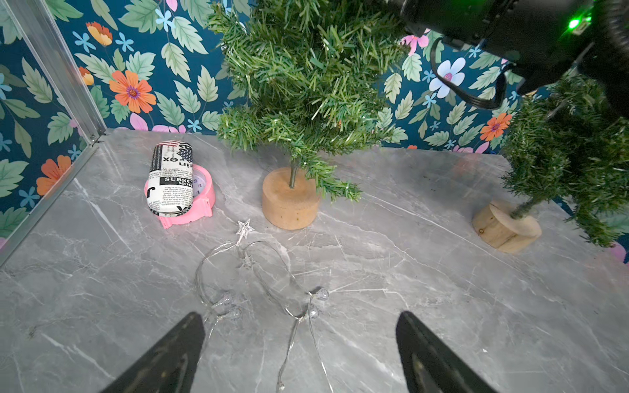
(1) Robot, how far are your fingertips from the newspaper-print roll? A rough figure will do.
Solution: 303 mm
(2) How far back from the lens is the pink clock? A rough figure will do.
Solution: 368 mm
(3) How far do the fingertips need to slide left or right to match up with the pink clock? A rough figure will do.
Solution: left: 166 mm
